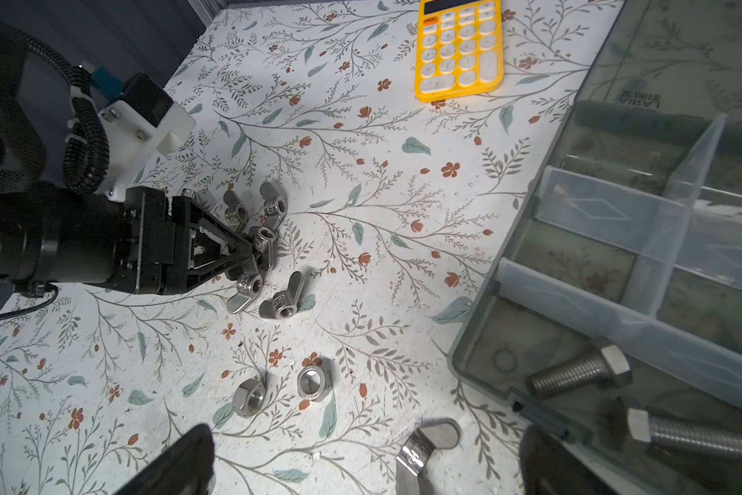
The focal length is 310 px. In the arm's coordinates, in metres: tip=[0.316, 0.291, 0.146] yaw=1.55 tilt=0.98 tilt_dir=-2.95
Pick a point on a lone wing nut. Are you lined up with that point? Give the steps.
Lone wing nut: at (419, 454)
Where the gripper would land, going straight down: (419, 437)
Gap right in the image ≈ 0.000 m
Gap up in the image ≈ -0.009 m
Image right, in the arm's axes = (cos(yaw), sin(yaw)) = (cos(1.55), sin(1.55)) = (0.021, 1.000)
Image up, in the arm's axes = (-sin(yaw), cos(yaw)) = (-1.000, 0.021)
Move = gap right · image right + gap up · image up = 0.000 · (0.021, 1.000) + (-0.009) · (-1.000, 0.021) = (0.009, 0.000) m
Goal = tip + move = (0.316, 0.291) + (0.009, 0.000) = (0.325, 0.291) m
Distance to move = √(0.009² + 0.000²) = 0.009 m
Lined up (within 0.02 m)? 0.009 < 0.02, so yes
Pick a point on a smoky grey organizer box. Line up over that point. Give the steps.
Smoky grey organizer box: at (491, 331)
Where the gripper would land, going straight down: (419, 437)
Gap right in the image ≈ 0.056 m
Gap up in the image ≈ 0.062 m
Image right, in the arm's axes = (cos(yaw), sin(yaw)) = (cos(1.55), sin(1.55)) = (0.021, 1.000)
Image up, in the arm's axes = (-sin(yaw), cos(yaw)) = (-1.000, 0.021)
Move = gap right · image right + gap up · image up = 0.056 · (0.021, 1.000) + 0.062 · (-1.000, 0.021) = (-0.061, 0.057) m
Goal = tip + move = (0.316, 0.291) + (-0.061, 0.057) = (0.255, 0.348) m
Distance to move = √((-0.061)² + 0.057²) = 0.083 m
Already lined up (within 0.02 m)? 0.083 ≥ 0.02, so no
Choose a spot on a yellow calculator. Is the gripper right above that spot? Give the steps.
Yellow calculator: at (459, 49)
Where the gripper would land, going straight down: (419, 437)
Gap right in the image ≈ 0.071 m
Gap up in the image ≈ 0.332 m
Image right, in the arm's axes = (cos(yaw), sin(yaw)) = (cos(1.55), sin(1.55)) = (0.021, 1.000)
Image up, in the arm's axes = (-sin(yaw), cos(yaw)) = (-1.000, 0.021)
Move = gap right · image right + gap up · image up = 0.071 · (0.021, 1.000) + 0.332 · (-1.000, 0.021) = (-0.331, 0.078) m
Goal = tip + move = (0.316, 0.291) + (-0.331, 0.078) = (-0.015, 0.369) m
Distance to move = √((-0.331)² + 0.078²) = 0.340 m
Lined up (within 0.02 m)? 0.340 ≥ 0.02, so no
